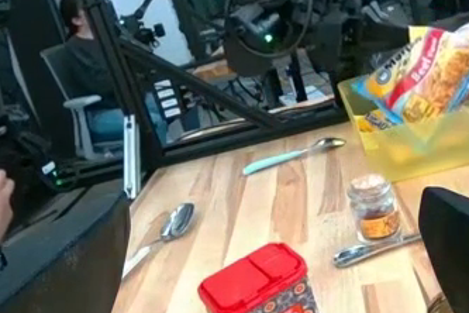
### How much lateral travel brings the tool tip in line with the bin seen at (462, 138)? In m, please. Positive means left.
-0.22

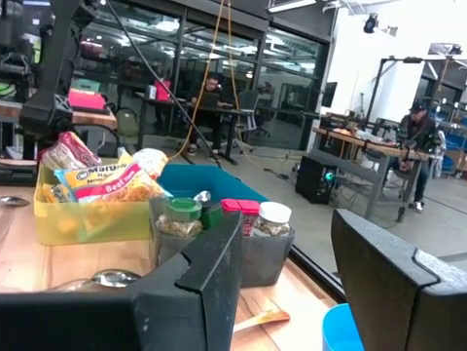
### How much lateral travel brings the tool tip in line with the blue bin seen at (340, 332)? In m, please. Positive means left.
-0.07

